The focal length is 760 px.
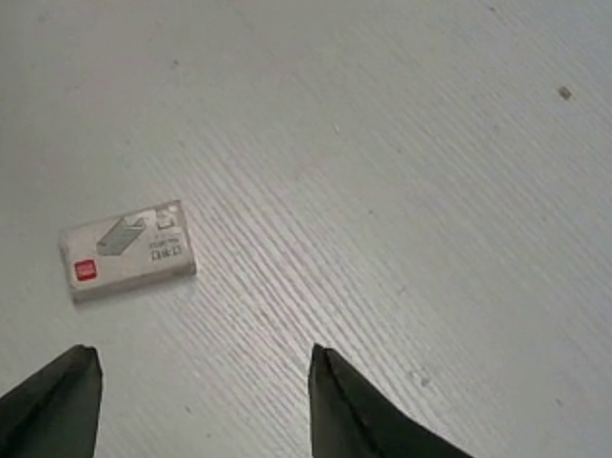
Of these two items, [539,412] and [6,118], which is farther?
[6,118]

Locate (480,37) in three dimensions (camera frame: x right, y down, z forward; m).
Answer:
(0.084, -0.093, 0.384)

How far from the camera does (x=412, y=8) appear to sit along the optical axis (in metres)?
0.386

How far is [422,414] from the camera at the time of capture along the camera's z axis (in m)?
0.321

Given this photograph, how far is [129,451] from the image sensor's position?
304 mm

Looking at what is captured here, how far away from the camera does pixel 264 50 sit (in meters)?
0.371

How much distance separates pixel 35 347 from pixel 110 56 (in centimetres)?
14.4

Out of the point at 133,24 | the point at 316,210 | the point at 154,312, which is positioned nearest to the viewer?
the point at 154,312

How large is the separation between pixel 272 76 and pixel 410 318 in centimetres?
13.2

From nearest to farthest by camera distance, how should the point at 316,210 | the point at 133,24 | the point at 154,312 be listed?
the point at 154,312
the point at 316,210
the point at 133,24

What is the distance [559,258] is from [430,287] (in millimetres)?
61

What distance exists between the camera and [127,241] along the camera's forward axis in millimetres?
317

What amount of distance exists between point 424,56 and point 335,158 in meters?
0.070

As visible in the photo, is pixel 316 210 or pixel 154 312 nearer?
pixel 154 312

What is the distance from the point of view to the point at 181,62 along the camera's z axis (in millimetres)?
365

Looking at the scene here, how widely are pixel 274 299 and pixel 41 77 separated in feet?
0.507

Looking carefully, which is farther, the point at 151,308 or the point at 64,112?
the point at 64,112

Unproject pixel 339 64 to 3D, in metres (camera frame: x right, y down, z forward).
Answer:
(0.015, -0.079, 0.372)

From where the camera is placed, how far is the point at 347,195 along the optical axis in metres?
0.351

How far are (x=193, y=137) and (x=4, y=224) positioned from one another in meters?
0.095

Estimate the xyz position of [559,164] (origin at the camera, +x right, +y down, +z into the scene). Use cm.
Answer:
(11.7, -2.9, 36.6)

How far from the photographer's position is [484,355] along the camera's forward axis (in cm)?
33.2

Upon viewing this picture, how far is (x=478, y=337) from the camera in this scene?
1.097ft
